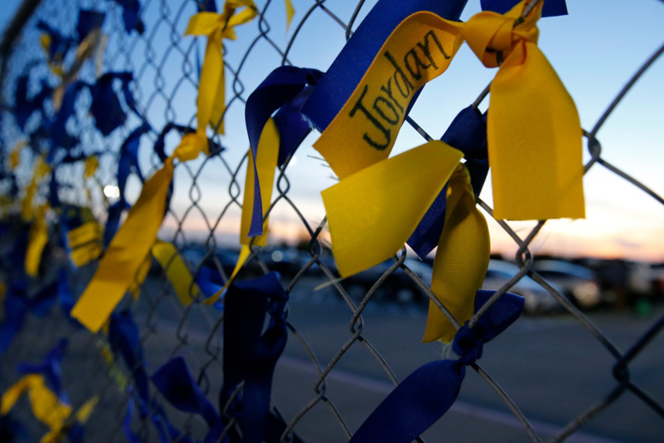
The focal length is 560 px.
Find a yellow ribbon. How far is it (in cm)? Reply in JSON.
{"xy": [512, 110], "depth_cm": 20.4}
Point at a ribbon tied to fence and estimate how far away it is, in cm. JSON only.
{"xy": [215, 61], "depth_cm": 41.1}
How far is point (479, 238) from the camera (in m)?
0.23
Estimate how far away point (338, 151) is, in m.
0.24
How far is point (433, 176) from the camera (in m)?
0.22
